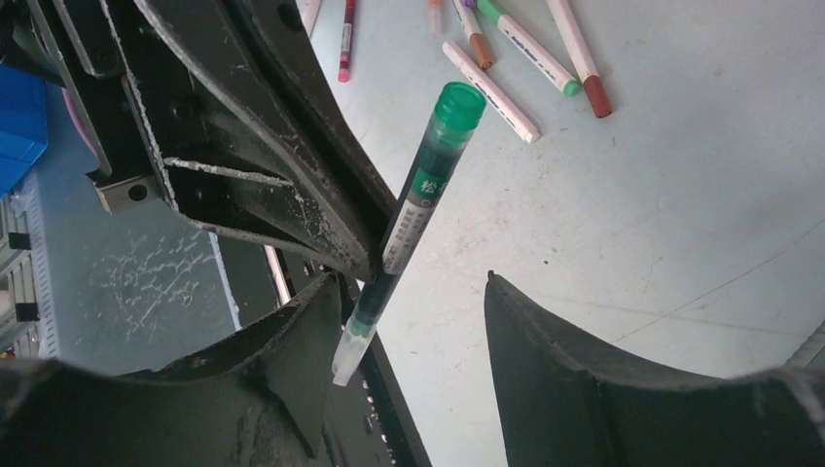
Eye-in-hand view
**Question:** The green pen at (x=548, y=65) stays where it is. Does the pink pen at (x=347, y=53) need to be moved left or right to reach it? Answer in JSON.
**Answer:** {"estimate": "right"}

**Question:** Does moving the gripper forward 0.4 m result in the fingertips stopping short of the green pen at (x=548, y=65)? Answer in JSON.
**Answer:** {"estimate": false}

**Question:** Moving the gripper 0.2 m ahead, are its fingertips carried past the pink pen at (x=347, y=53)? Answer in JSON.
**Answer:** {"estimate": false}

